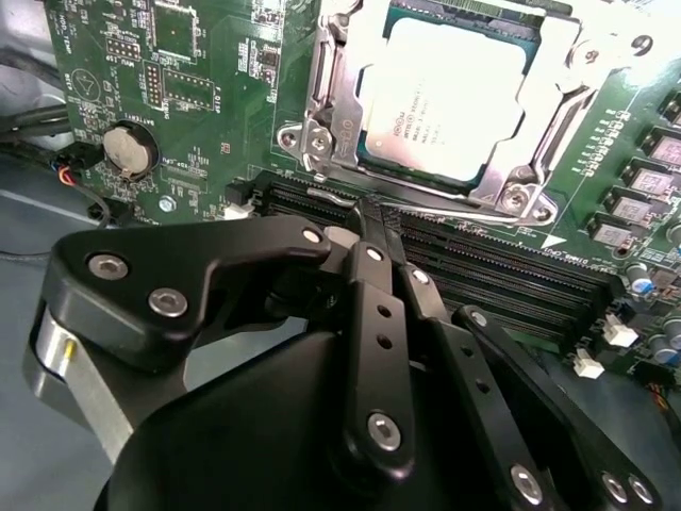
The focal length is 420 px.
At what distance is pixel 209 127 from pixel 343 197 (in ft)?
0.190

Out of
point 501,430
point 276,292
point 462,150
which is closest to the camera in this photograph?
point 501,430

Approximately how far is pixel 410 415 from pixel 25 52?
0.714ft

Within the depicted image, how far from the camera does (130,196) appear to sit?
192mm

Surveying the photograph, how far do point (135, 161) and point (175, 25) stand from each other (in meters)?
0.057

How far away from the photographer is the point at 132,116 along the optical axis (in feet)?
0.547

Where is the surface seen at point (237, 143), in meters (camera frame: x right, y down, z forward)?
(-0.039, -0.042, 0.162)

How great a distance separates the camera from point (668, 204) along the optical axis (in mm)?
135

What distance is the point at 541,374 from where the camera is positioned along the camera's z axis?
0.104 metres

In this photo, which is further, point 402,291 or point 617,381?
point 617,381

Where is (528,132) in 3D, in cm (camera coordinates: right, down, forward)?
(5.8, -3.7, 12.8)

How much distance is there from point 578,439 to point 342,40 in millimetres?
120

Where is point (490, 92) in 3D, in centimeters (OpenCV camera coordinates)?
(4.4, -4.7, 12.2)

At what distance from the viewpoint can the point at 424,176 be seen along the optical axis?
14.7 centimetres

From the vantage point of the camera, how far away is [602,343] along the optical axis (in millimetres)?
156

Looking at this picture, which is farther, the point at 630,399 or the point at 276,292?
the point at 630,399

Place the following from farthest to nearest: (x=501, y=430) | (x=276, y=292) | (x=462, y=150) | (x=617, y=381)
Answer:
1. (x=617, y=381)
2. (x=462, y=150)
3. (x=276, y=292)
4. (x=501, y=430)

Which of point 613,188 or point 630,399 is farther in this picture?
point 630,399

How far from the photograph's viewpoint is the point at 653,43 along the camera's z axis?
111 mm

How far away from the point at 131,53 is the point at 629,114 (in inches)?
6.53

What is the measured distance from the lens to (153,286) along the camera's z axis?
73 mm

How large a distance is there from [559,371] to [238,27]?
18.1 cm

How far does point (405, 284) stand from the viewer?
119 millimetres
